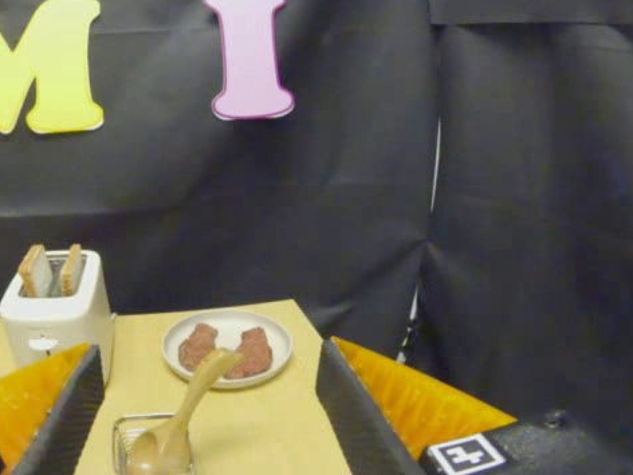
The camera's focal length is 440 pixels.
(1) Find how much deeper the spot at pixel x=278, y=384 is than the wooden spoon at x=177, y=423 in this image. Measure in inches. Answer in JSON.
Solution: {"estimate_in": 8}
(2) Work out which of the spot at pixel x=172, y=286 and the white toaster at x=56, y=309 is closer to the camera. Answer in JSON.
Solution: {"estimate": "white toaster at x=56, y=309"}
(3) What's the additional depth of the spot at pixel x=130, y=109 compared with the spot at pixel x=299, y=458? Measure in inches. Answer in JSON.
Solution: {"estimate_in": 10}
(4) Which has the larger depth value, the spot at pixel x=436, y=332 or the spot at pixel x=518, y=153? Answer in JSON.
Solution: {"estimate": "spot at pixel x=436, y=332"}
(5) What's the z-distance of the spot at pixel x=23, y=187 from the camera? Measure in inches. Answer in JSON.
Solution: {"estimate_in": 26}
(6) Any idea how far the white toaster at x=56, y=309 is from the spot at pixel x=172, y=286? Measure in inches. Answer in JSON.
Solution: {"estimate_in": 16}
